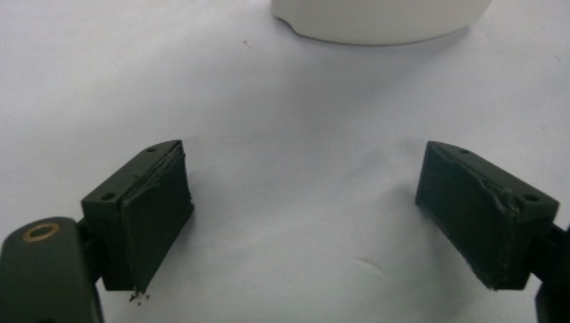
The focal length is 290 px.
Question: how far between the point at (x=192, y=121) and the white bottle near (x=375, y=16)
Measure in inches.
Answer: Somewhere around 3.7 inches.

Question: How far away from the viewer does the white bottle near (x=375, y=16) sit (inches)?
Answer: Maybe 5.1 inches.

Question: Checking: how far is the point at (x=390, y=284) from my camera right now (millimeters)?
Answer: Somewhere near 93 millimeters.

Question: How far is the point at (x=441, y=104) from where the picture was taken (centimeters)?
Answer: Its depth is about 12.2 centimeters.

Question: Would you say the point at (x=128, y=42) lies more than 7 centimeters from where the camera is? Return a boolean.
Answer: True

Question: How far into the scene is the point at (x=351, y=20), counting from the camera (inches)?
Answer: I'd say 5.1 inches.

